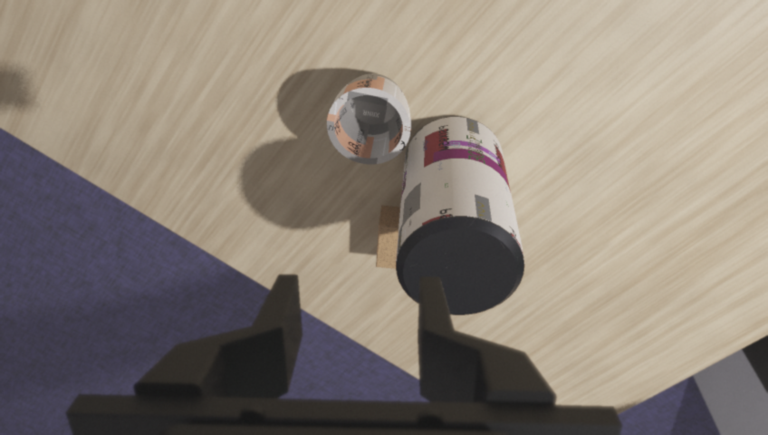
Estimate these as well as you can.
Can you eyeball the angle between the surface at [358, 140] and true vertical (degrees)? 7
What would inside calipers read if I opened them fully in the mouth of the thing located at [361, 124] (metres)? 0.04
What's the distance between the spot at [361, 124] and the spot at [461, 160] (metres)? 0.08
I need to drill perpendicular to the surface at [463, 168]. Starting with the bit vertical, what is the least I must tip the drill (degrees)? 90
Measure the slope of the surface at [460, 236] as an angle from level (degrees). 0
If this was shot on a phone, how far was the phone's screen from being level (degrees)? 35
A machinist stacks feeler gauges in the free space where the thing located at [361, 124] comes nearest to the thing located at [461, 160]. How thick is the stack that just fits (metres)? 0.01
